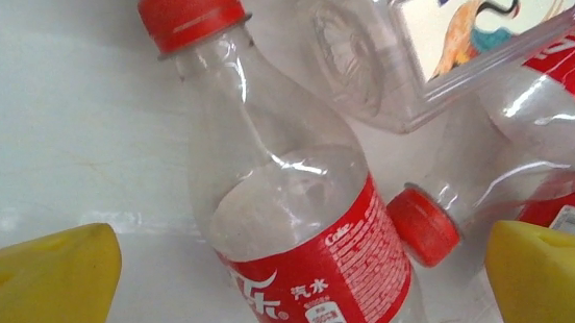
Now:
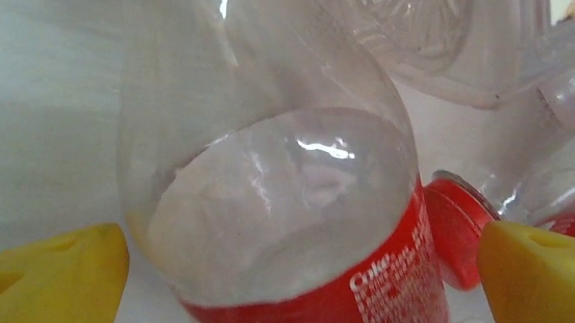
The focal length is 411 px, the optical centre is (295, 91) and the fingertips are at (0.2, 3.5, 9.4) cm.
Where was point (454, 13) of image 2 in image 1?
[376, 79]
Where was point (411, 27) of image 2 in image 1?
[361, 88]
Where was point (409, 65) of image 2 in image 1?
[364, 111]
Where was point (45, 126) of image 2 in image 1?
[139, 173]
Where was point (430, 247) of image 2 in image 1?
[385, 225]
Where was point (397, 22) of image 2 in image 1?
[354, 85]
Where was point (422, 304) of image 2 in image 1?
[380, 261]
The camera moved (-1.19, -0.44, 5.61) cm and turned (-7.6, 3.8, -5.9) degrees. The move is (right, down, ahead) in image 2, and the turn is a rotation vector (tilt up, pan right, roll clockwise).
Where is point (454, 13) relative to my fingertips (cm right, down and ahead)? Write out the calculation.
Match in image 1: (376, 79)
Lens distortion: small
With the camera's turn undone = (376, 79) rotated by (7.6, -3.8, 5.9) degrees = (352, 31)
Parallax in x = 352 − 454 = -102 px
Pixels from centre = 352 − 295 = 57 px
Depth = (focal length × move right − pixels from centre × move ahead) / parallax = (411 × (-1.19) − 57 × 5.61) / (-102) = (-489.09 − 319.77) / (-102) = -808.86 / (-102) = 7.9 cm
Right of the camera = (x − centre x) × depth / focal length = (454 − 295) × 7.9 / 411 = 3.1 cm
Down from the camera = (y − centre y) × depth / focal length = (13 − 91) × 7.9 / 411 = -1.5 cm
Offset = (right, down, depth) − fingertips = (3.1, -1.5, 7.9) − (0.2, 3.5, 9.4) = (2.9, -5.0, -1.5) cm
Between the fingers? no
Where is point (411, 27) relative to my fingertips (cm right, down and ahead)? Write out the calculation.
Match in image 1: (361, 88)
Lens distortion: small
With the camera's turn undone = (361, 88) rotated by (7.6, -3.8, 5.9) degrees = (337, 39)
Parallax in x = 337 − 411 = -74 px
Pixels from centre = 337 − 295 = 42 px
Depth = (focal length × move right − pixels from centre × move ahead) / parallax = (411 × (-1.19) − 42 × 5.61) / (-74) = (-489.09 − 235.62) / (-74) = -724.71 / (-74) = 9.8 cm
Right of the camera = (x − centre x) × depth / focal length = (411 − 295) × 9.8 / 411 = 2.8 cm
Down from the camera = (y − centre y) × depth / focal length = (27 − 91) × 9.8 / 411 = -1.5 cm
Offset = (right, down, depth) − fingertips = (2.8, -1.5, 9.8) − (0.2, 3.5, 9.4) = (2.6, -5.0, 0.4) cm
Between the fingers? no
